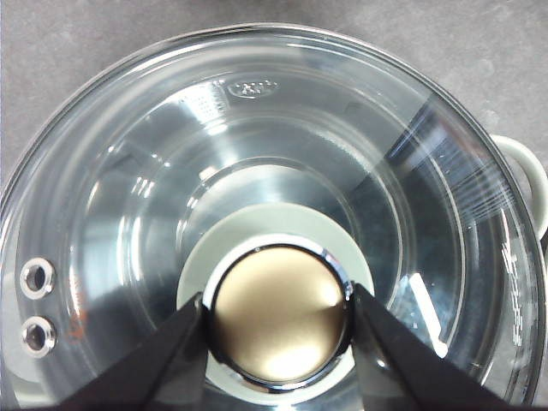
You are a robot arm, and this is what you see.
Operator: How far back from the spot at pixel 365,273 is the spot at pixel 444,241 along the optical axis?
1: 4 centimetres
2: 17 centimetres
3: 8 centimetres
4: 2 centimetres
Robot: 3
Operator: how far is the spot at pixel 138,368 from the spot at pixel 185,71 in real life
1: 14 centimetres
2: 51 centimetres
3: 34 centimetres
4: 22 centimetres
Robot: 1
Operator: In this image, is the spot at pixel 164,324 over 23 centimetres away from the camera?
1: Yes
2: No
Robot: 2
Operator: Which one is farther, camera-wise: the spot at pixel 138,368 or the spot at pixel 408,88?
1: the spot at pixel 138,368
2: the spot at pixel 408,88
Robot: 2
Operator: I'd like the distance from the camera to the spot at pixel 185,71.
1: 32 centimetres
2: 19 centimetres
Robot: 2
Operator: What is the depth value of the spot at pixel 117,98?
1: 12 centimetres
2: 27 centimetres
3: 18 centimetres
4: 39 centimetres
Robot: 3
